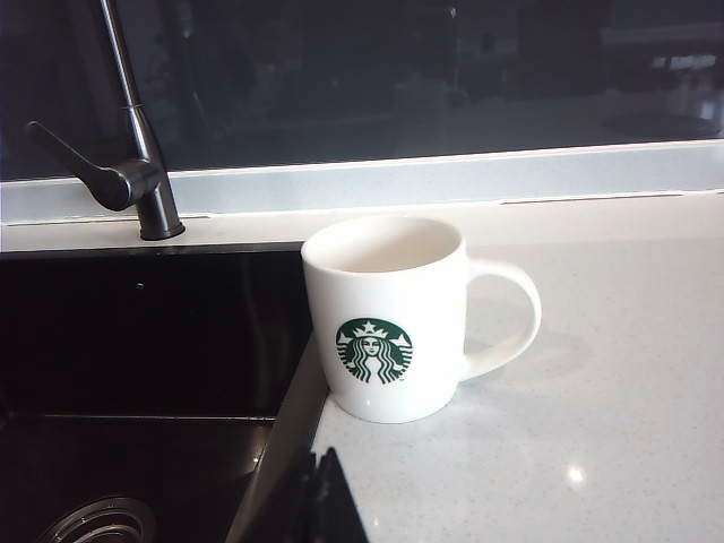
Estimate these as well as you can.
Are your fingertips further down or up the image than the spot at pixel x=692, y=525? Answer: up
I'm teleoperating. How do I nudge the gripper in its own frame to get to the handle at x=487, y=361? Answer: right by 7.4 cm, down by 11.9 cm, forward by 16.5 cm
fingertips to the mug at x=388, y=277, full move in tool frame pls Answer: right by 1.5 cm, down by 4.1 cm, forward by 13.1 cm
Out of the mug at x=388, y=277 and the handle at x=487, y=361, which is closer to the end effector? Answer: the mug
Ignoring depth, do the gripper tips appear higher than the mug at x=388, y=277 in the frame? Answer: no
